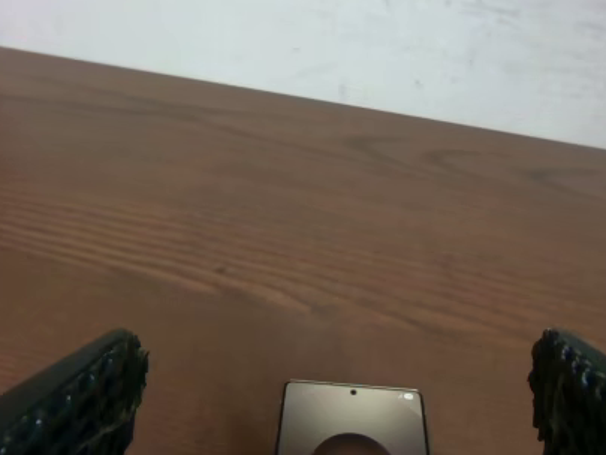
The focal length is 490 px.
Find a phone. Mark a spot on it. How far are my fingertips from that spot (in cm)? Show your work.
Where the fingertips would meet: pixel (337, 358), depth ≈ 9.5 cm
Phone: pixel (343, 418), depth ≈ 24.7 cm
Ahead = object depth − fingertip depth = 24.7 − 9.5 = 15.2 cm
Right of the fingertips ≈ 0.1 cm
Down from the fingertips ≈ 8.5 cm
Distance = √(ahead² + right² + down²) = √(15.2² + 0.1² + 8.5²) = 17.4 cm
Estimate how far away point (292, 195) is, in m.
0.428
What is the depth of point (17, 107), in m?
0.501
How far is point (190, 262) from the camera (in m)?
0.341
